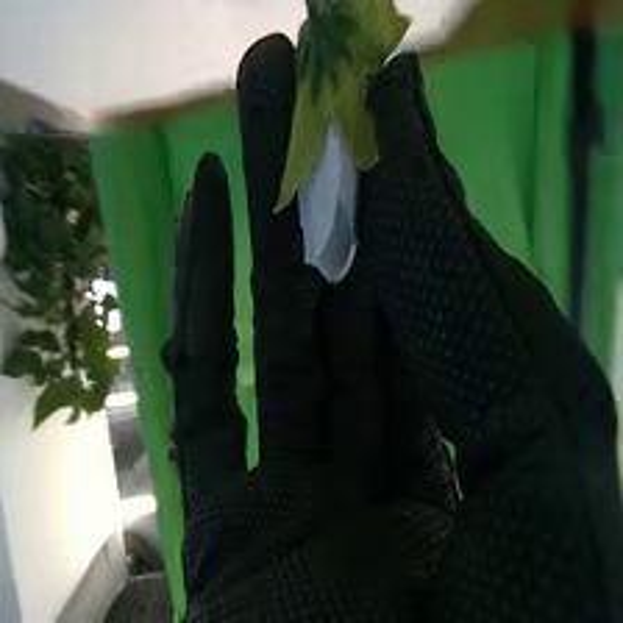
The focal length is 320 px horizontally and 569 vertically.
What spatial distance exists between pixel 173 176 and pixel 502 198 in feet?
3.976

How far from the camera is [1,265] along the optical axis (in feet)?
6.153

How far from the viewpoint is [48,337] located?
6.932 ft

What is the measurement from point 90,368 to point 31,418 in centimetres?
36.7

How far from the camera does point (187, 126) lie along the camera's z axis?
1.129 meters

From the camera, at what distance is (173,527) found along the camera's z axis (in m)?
1.181

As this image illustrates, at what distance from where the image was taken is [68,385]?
7.296 ft

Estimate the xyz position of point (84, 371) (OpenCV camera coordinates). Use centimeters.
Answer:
(-170.6, 26.0, 231.4)

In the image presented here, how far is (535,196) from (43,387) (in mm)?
2865

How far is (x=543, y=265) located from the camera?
117.0 centimetres

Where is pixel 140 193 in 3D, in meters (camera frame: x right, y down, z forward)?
(-0.609, -0.228, 1.093)

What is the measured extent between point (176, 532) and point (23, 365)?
1.575 meters

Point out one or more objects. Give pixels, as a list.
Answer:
- green-leaved sprig (354, 48)

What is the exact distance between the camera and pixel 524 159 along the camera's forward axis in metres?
1.151

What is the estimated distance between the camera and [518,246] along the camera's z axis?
1.181 m
